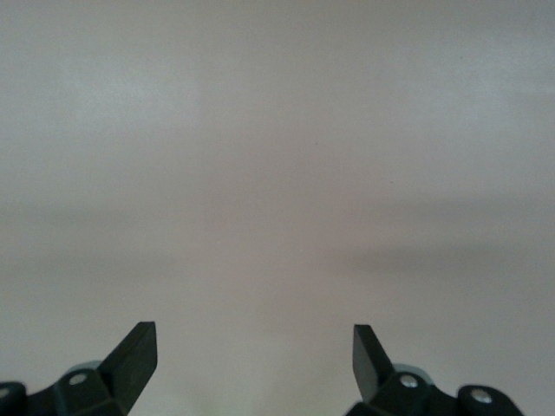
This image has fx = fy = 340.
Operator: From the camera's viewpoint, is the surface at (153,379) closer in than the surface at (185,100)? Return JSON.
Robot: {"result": false}
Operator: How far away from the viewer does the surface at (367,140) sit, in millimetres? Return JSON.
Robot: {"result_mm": 497}
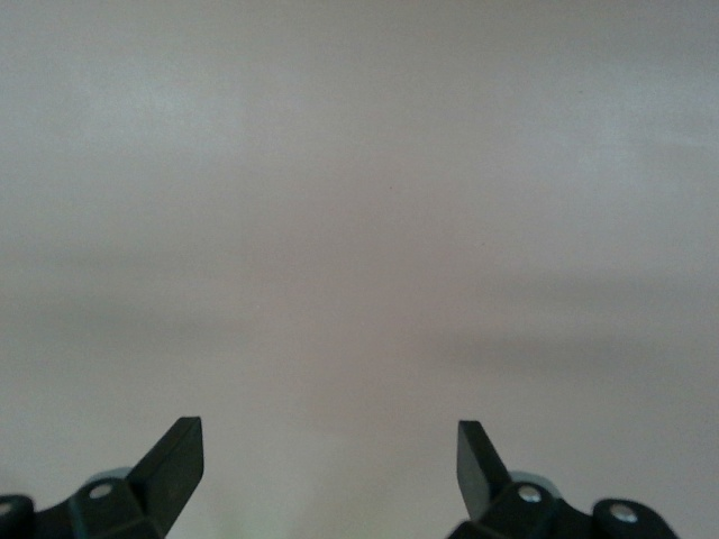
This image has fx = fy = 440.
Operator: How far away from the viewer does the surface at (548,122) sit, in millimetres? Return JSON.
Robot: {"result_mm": 485}
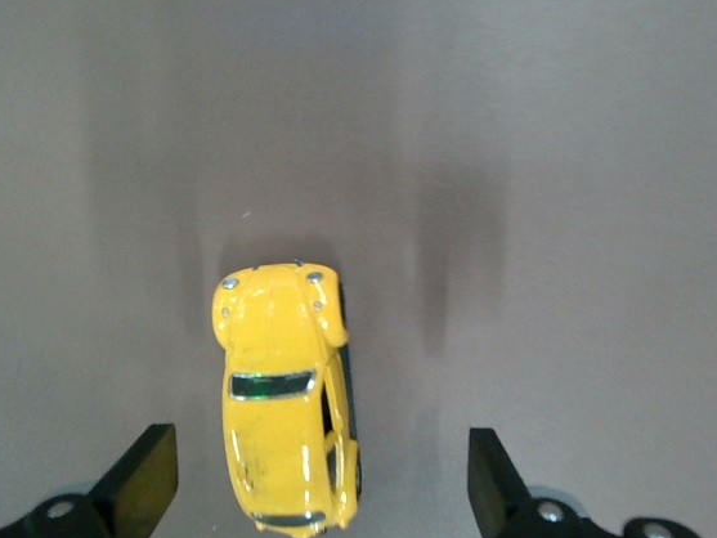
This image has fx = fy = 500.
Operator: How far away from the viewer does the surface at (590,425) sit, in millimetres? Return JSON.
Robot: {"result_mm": 187}
